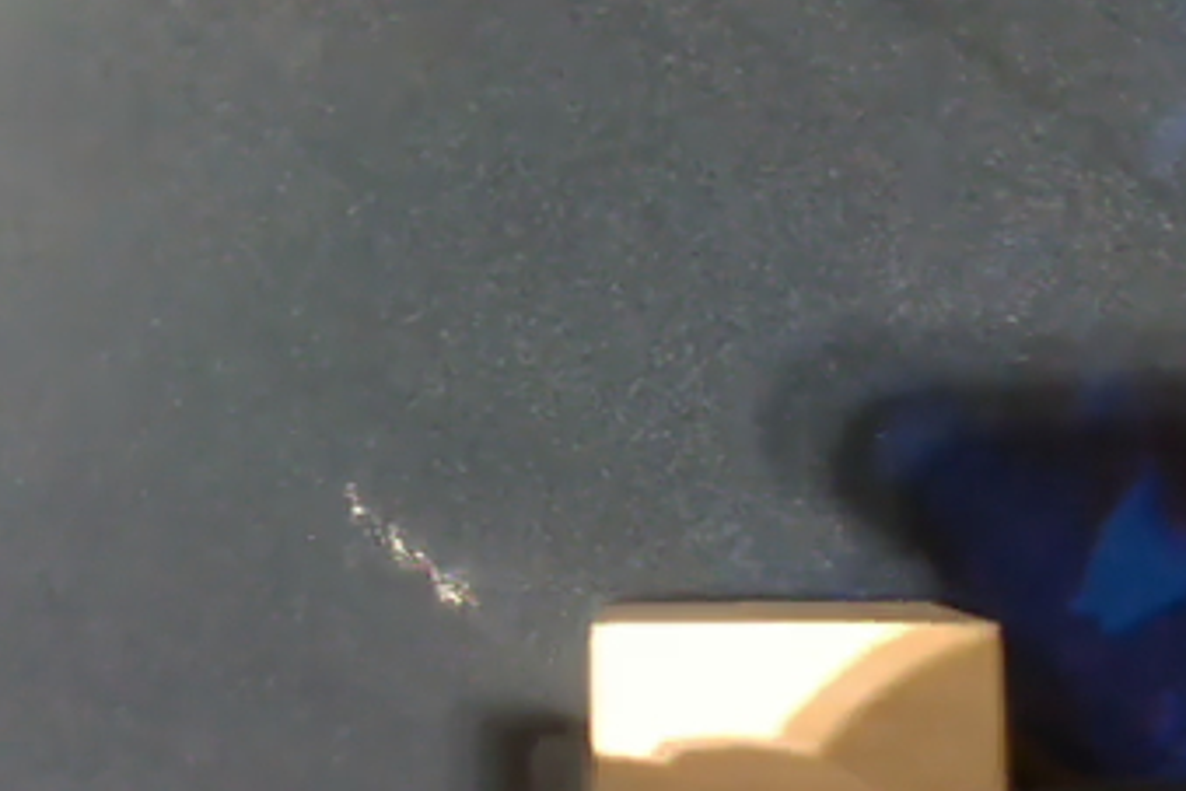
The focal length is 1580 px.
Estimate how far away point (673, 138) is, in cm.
25.0
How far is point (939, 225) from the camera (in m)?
0.25
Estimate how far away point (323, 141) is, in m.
0.25
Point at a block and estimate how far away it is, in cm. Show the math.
Location: (795, 719)
Opposite edges: (593, 747), (1005, 747)
Apparent span = 1005 - 593 = 412 px
Physical span ≈ 5.1 cm
Depth = focal length · physical span / apparent span = 1580 · 5.1 / 412 = 19.6 cm
